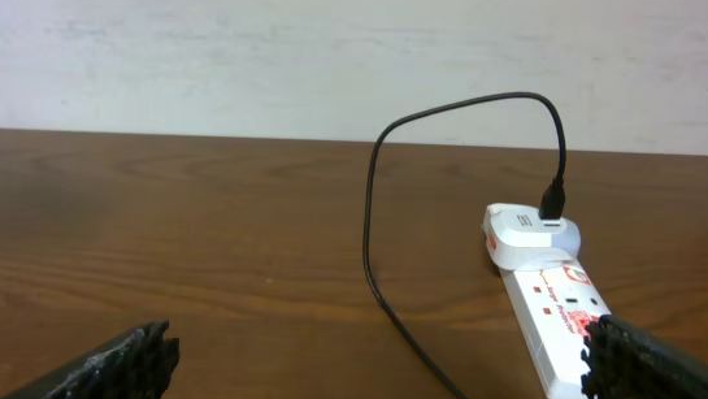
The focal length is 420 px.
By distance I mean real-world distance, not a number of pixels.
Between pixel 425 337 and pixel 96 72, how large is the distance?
0.57 meters

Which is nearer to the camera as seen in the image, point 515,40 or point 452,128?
point 515,40

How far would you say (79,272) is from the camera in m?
0.36

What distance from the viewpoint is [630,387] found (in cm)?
7.2

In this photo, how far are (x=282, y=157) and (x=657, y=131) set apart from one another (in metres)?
0.53

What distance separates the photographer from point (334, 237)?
40.8 centimetres

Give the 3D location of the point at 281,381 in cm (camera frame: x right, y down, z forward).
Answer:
(-4.7, 11.8, 27.2)

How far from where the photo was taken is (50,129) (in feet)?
2.09

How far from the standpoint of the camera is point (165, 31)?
556 millimetres

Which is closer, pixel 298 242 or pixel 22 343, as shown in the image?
pixel 22 343

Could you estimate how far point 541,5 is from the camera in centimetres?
51.4

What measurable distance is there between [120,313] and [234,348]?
0.10m

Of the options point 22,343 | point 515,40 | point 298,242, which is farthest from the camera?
point 515,40

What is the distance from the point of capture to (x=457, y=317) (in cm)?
31.8

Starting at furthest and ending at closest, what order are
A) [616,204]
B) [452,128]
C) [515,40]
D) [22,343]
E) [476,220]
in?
[452,128] > [515,40] > [616,204] > [476,220] > [22,343]

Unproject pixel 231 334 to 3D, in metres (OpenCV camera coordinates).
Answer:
(-0.088, 0.098, 0.305)

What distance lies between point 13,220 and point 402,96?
0.47 meters

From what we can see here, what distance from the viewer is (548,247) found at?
1.062ft

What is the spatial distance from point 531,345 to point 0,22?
727 millimetres

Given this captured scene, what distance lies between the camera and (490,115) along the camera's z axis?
588 mm

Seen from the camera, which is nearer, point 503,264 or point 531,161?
point 503,264

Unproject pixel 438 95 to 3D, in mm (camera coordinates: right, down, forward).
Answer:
(117, -143, 576)

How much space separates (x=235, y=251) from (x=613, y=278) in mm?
341
